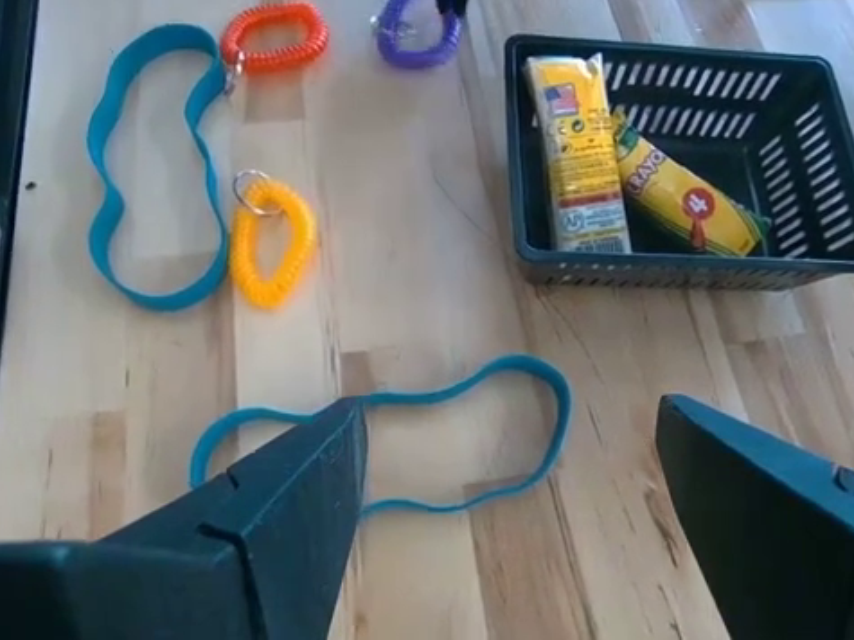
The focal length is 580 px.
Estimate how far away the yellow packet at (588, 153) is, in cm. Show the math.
Physical size ≈ 3.0 cm
Edges: (545, 160), (613, 150)
Size in the image = √((613 - 545)² + (160 - 150)²) = 69 px
Distance from the camera = focal length · physical size / size in the image = 580 · 3.0 / 69 = 25.2 cm
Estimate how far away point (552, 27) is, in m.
0.34
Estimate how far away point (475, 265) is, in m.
0.28
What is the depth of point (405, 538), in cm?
22.9
